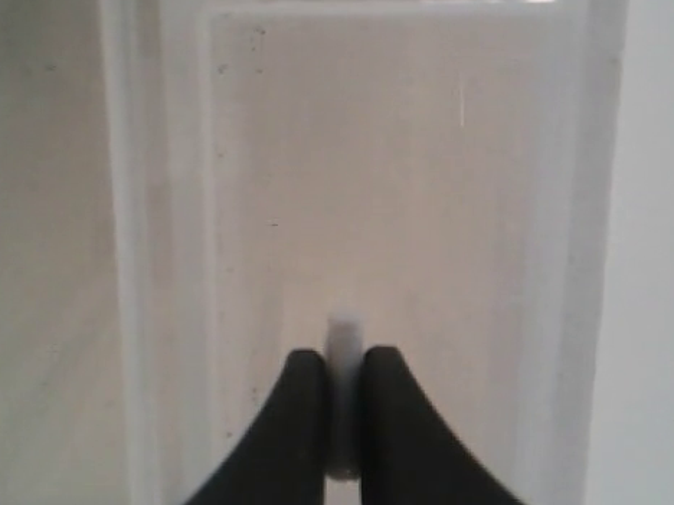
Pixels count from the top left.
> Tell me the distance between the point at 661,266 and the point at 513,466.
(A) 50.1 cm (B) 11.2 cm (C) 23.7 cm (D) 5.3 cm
(D) 5.3 cm
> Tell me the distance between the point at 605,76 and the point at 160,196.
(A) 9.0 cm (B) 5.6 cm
(A) 9.0 cm
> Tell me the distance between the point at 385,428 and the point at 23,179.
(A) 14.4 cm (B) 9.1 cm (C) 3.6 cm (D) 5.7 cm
(B) 9.1 cm
